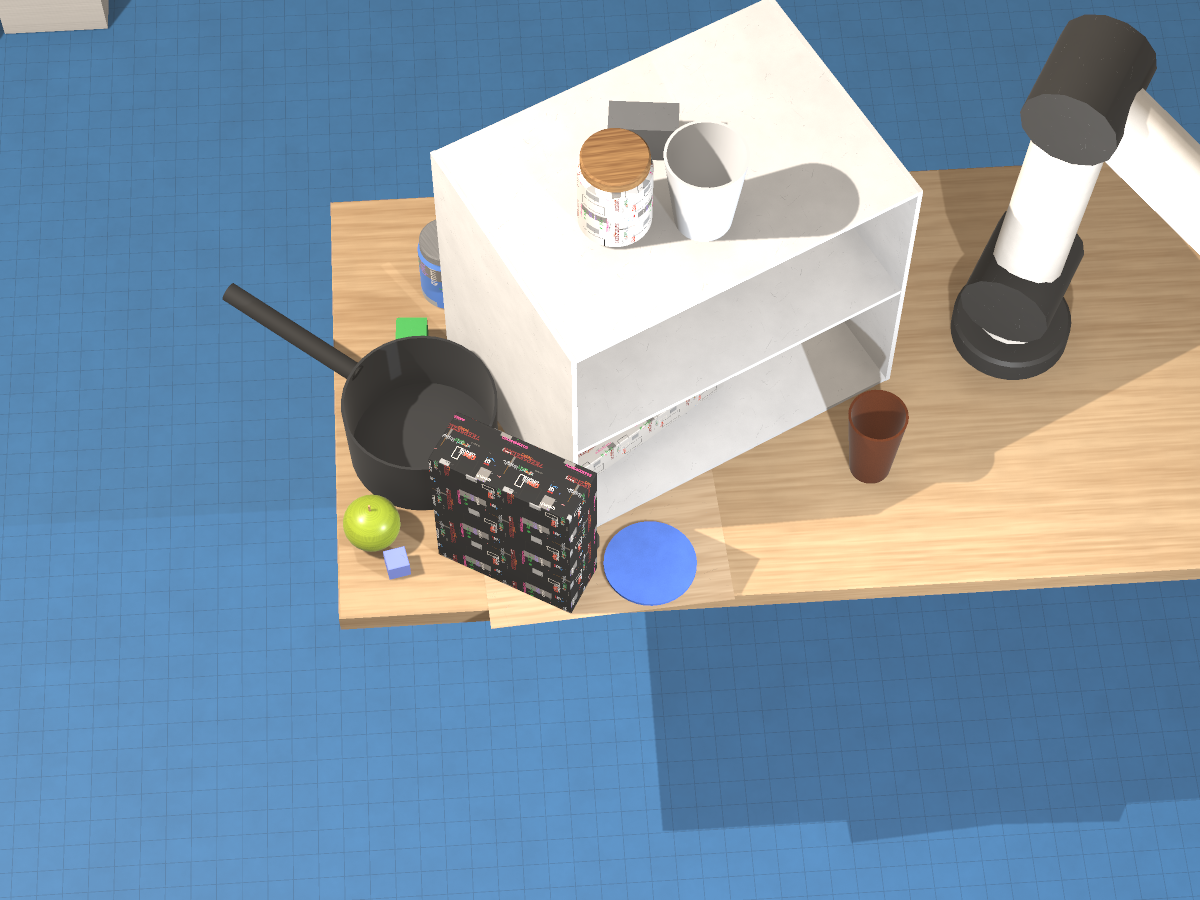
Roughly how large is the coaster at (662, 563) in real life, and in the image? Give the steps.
True size ≈ 10.0 cm
Endpoints: (604, 563), (696, 563)
Size in pixels = 696 - 604 = 92 px
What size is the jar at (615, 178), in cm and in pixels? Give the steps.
True size ≈ 12.1 cm
Endpoints: (615, 128), (615, 246)
Size in pixels = 246 - 128 = 118 px
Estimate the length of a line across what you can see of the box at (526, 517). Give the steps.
True size ≈ 20.1 cm
Endpoints: (430, 474), (596, 548)
Size in pixels = √((596 - 430)² + (548 - 474)²) = 182 px
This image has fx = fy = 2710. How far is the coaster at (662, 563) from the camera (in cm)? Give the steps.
Depth = focal length · true size / size in pixels = 2710 · 10.0 / 92 = 294.6 cm
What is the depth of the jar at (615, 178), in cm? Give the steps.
Depth = focal length · true size / size in pixels = 2710 · 12.1 / 118 = 277.9 cm
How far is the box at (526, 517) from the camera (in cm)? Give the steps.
Depth = focal length · true size / size in pixels = 2710 · 20.1 / 182 = 299.3 cm
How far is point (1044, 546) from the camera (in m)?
2.96
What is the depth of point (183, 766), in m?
3.52
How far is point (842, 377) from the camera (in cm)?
306.4
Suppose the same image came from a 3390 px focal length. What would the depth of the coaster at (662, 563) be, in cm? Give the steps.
Depth = focal length · true size / size in pixels = 3390 · 10.0 / 92 = 368.5 cm
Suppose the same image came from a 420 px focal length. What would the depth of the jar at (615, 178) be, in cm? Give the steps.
Depth = focal length · true size / size in pixels = 420 · 12.1 / 118 = 43.1 cm
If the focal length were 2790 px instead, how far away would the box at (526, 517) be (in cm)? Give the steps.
Depth = focal length · true size / size in pixels = 2790 · 20.1 / 182 = 308.1 cm
